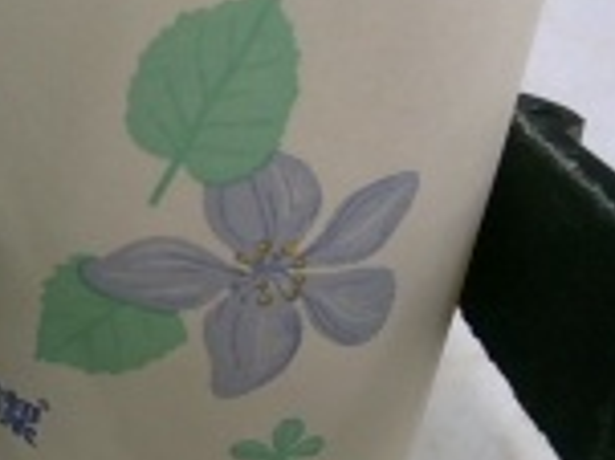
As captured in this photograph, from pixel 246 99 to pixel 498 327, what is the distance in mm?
45

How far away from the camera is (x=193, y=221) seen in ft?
0.236

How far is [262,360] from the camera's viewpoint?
7.8 cm

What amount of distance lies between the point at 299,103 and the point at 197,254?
1.5 centimetres

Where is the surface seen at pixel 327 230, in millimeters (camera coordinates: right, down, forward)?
(1, 0, 75)

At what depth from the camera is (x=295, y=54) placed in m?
0.067

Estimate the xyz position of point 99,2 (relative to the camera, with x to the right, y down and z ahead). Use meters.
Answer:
(-0.015, -0.017, 0.064)

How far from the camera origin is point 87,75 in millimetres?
67

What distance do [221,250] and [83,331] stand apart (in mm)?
14

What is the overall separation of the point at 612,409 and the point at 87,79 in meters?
0.053

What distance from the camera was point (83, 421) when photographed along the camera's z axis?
0.079 metres

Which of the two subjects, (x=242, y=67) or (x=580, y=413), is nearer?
(x=242, y=67)

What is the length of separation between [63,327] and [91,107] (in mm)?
21

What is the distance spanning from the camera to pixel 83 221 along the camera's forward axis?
0.072 meters

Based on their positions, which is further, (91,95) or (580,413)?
(580,413)

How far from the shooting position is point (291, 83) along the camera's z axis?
0.224ft

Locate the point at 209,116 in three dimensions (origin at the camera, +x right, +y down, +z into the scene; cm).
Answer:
(-0.8, -0.9, 6.8)

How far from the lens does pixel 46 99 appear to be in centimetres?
6.8

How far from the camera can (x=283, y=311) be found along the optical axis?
77 mm

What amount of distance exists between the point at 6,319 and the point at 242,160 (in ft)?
0.092
